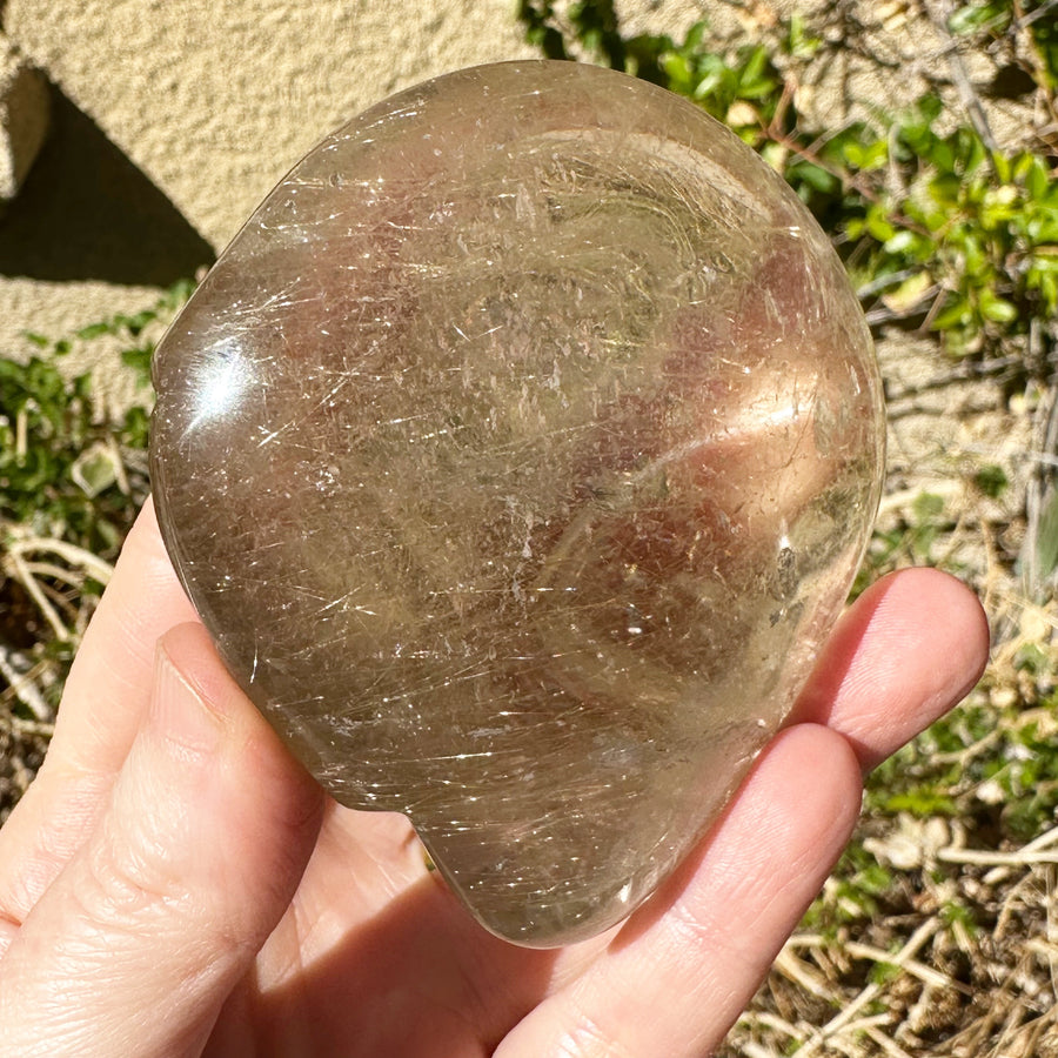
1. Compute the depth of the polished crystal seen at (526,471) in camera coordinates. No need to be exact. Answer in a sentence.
The polished crystal seen at (526,471) lies at roughly 7 inches from the camera.
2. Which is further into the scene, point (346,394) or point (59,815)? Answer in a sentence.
In terms of distance to the camera, between point (346,394) and point (59,815) the larger belongs to point (59,815).
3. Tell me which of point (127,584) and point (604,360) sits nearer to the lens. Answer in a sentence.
Of the two, point (127,584) and point (604,360), the one nearest the camera is point (604,360).
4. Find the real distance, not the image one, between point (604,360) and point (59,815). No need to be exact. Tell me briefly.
distance from point (604,360) to point (59,815) is roughly 4 inches
